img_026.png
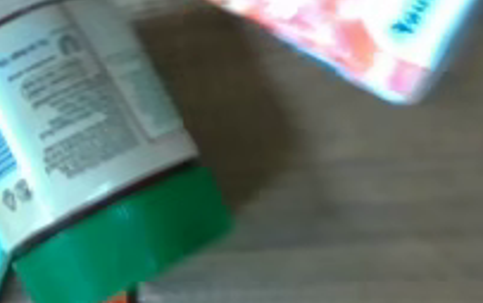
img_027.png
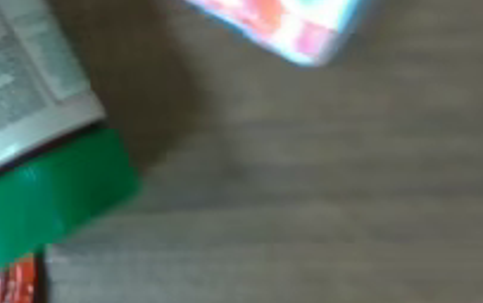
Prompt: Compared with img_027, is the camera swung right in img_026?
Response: no

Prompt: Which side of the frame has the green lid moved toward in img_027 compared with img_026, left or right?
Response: left

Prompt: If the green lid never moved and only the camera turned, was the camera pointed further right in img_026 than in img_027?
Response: no

